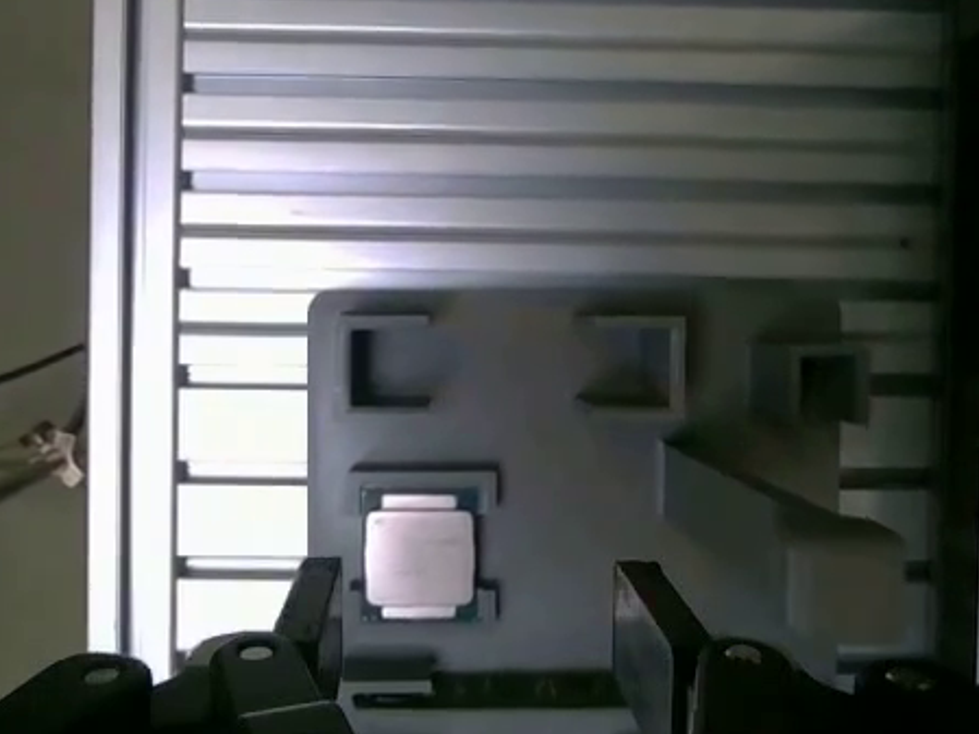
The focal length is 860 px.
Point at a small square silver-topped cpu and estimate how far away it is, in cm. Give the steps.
Location: (419, 552)
Edges: (365, 564), (474, 564)
Size in the image = 474 - 365 = 109 px
Real size: about 4.2 cm
Distance = focal length * real size / size in the image = 860 * 4.2 / 109 = 33.1 cm
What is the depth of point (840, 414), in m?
0.321
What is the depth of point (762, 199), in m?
0.355
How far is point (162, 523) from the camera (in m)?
0.355
